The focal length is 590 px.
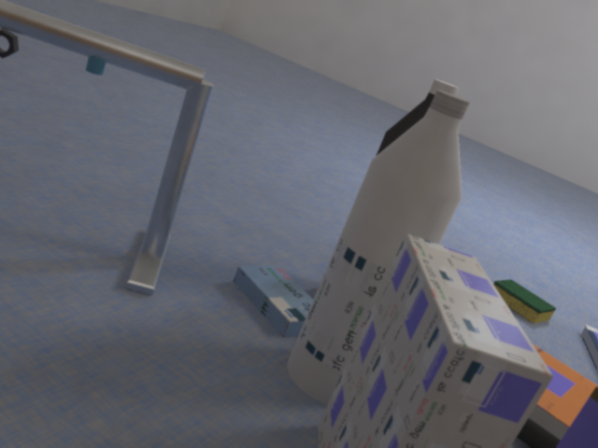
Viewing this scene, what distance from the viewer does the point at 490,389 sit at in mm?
333

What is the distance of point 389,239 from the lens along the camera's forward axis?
51.8 centimetres

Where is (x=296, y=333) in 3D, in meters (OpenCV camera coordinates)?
(-0.003, 0.125, 0.671)

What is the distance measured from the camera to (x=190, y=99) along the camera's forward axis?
63.1cm

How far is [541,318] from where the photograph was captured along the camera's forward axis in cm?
98.1

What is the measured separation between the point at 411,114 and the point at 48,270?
44.7 centimetres

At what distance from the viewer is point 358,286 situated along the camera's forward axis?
0.54 m

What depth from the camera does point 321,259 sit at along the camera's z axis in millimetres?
910

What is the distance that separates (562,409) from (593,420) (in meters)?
0.36

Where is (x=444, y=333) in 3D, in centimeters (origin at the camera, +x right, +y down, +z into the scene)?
(8.3, 6.3, 33.8)

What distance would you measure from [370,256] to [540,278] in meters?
0.82

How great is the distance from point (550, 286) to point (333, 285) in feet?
2.63

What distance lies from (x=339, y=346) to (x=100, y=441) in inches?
8.97

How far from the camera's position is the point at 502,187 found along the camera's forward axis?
206.9cm

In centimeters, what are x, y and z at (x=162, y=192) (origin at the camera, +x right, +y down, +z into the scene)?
(-15.7, -3.6, 66.9)

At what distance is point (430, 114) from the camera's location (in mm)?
515

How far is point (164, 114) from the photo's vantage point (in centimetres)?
137.6

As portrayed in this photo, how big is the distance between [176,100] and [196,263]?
0.90 meters
